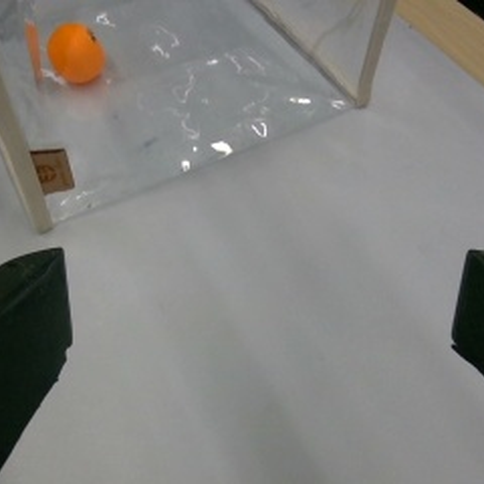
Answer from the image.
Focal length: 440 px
[request] How far does the camera sit from the orange ball near (75, 53)? Give it in millimeters.
[reply] 320 mm
[request] Any idea how wide the orange ball near (75, 53) is? Give it in millimeters.
[reply] 44 mm
